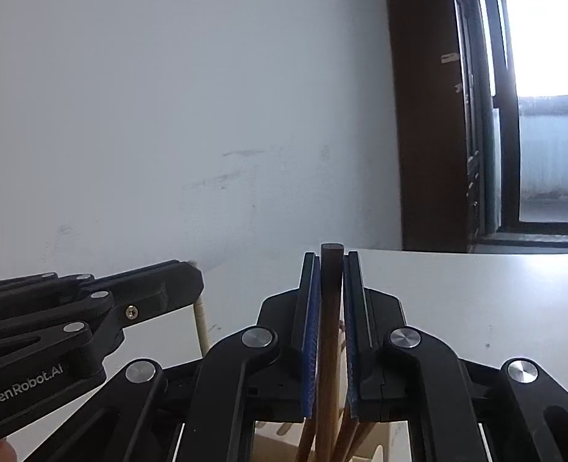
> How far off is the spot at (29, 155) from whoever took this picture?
58.6 centimetres.
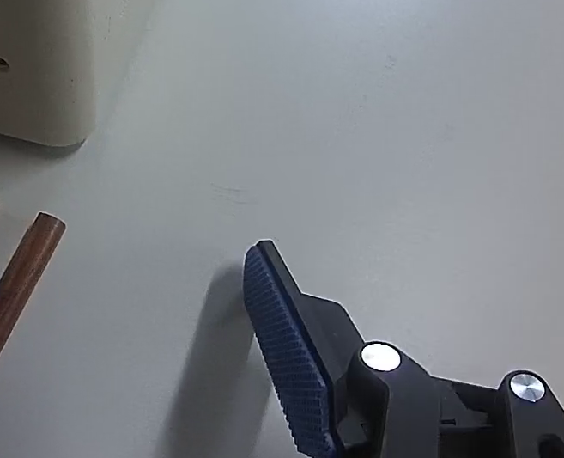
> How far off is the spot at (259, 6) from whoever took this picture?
16.6 centimetres.
